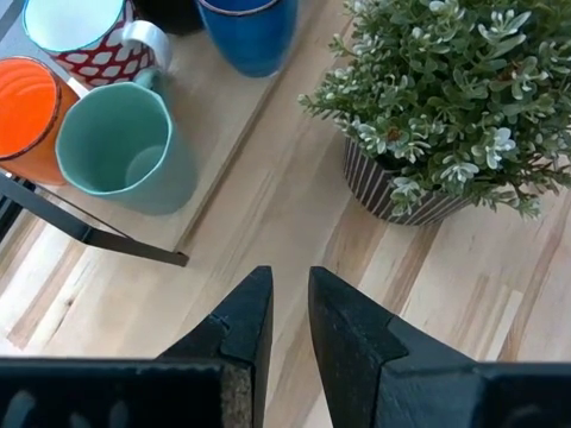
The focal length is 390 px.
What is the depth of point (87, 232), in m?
0.219
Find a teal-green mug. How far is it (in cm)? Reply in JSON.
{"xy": [123, 153], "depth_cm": 34.8}
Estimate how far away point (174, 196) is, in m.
0.329
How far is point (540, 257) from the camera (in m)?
0.350
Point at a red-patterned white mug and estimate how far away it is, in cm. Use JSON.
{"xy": [105, 45], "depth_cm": 29.4}
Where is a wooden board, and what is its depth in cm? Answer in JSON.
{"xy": [512, 285], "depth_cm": 34.8}
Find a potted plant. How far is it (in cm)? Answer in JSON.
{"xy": [469, 100], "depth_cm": 19.7}
